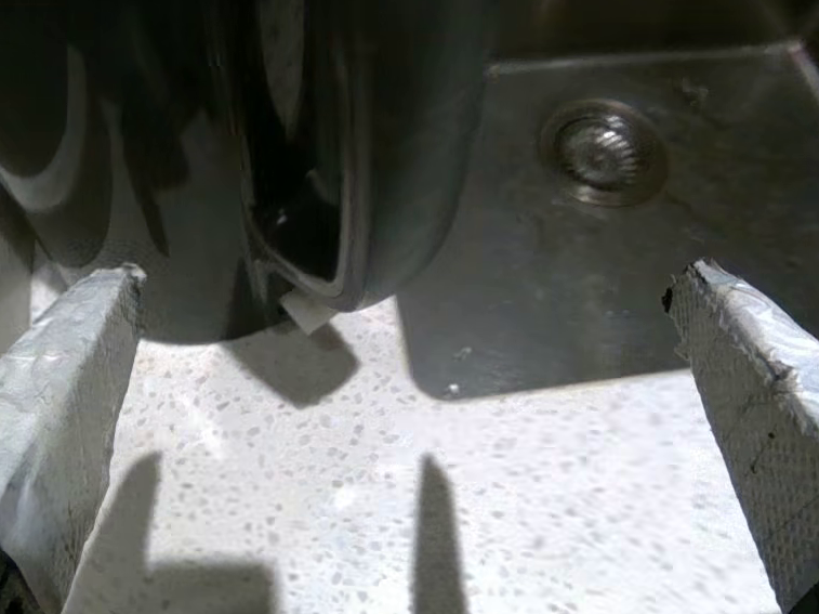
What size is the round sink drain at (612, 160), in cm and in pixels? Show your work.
Physical span: about 11.2 cm
Edge pixels: (568, 105), (643, 199)
Span in pixels = sqrt((643 - 568)^2 + (199 - 105)^2) = 120 px
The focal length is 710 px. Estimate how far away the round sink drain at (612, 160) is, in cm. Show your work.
Distance = focal length * physical span / span in pixels = 710 * 11.2 / 120 = 66.3 cm
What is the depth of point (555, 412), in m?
0.293
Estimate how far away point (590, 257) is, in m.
0.588
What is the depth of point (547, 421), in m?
0.291
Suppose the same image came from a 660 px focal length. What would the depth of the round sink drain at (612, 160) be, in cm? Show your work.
Distance = focal length * physical span / span in pixels = 660 * 11.2 / 120 = 61.6 cm
